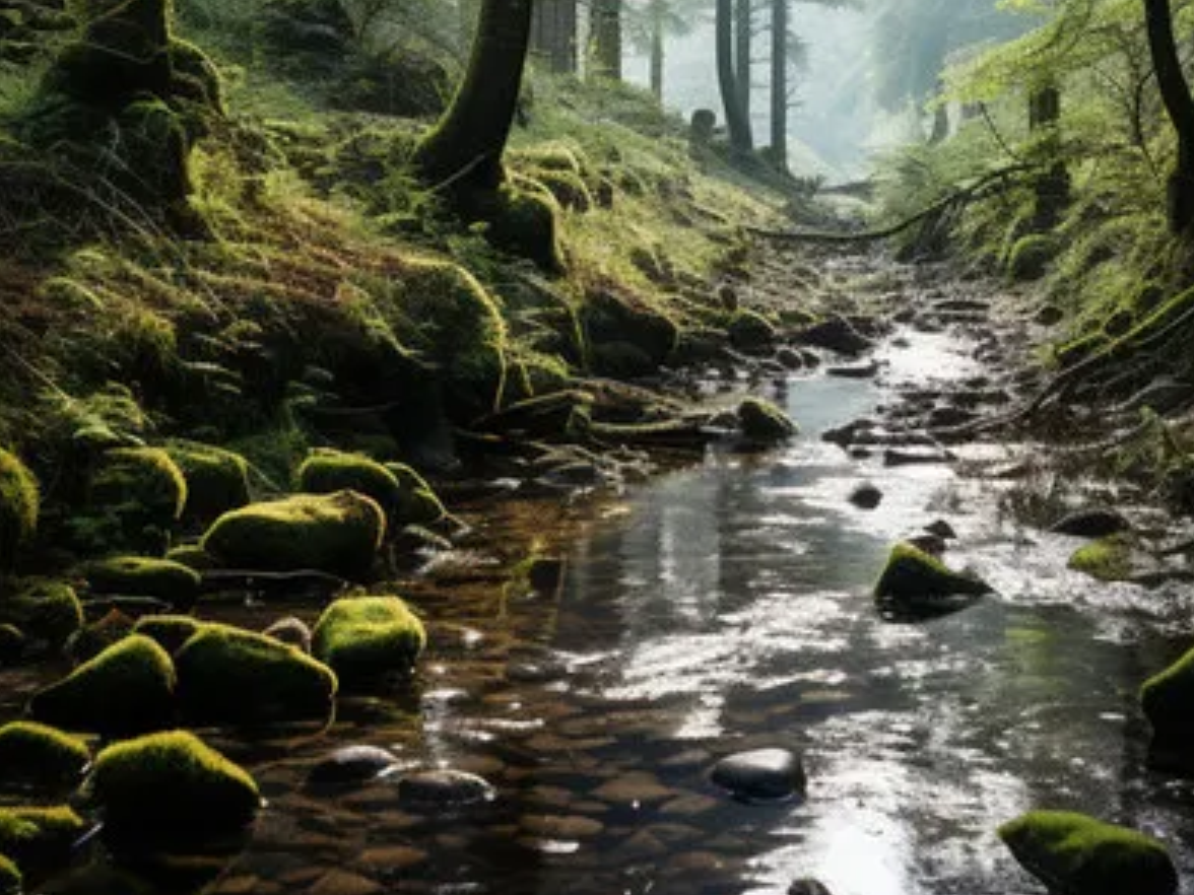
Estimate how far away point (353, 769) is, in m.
4.367
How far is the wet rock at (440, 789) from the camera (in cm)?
425.4
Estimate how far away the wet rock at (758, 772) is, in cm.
435.5
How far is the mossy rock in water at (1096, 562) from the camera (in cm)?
672.3
